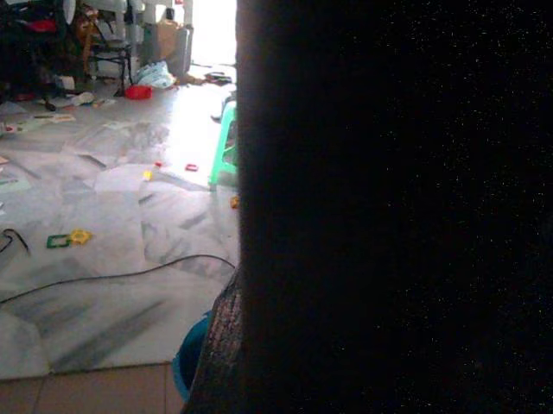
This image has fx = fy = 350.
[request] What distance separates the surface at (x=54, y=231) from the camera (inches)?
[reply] I'd say 48.4 inches.
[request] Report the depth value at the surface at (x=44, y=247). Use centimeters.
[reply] I'd say 115.5 centimeters.
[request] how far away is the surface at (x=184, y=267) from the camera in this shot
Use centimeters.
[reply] Close to 116.7 centimeters.
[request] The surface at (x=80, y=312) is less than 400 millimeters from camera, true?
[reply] No
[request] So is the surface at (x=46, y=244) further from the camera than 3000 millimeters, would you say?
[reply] No
